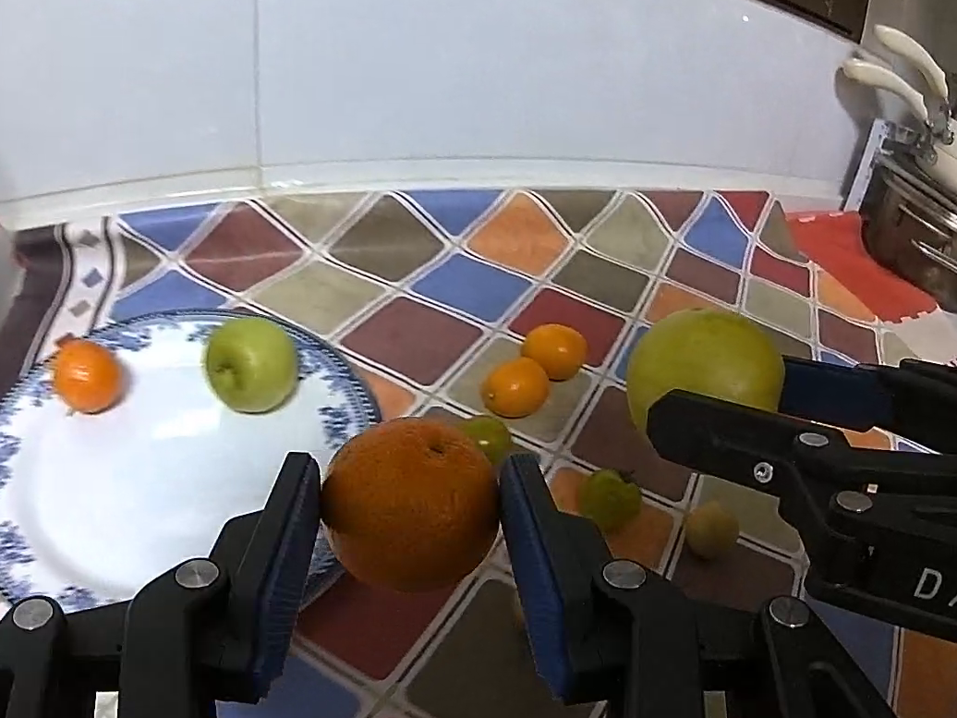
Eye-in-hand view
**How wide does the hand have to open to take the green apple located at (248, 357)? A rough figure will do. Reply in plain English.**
The span of the green apple located at (248, 357) from edge to edge is 5 cm.

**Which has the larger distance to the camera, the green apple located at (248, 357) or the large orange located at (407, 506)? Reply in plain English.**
Between the large orange located at (407, 506) and the green apple located at (248, 357), the one that lies farther from the camera is the green apple.

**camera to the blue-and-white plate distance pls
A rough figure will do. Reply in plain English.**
The camera's distance to the blue-and-white plate comes out to 23 cm.

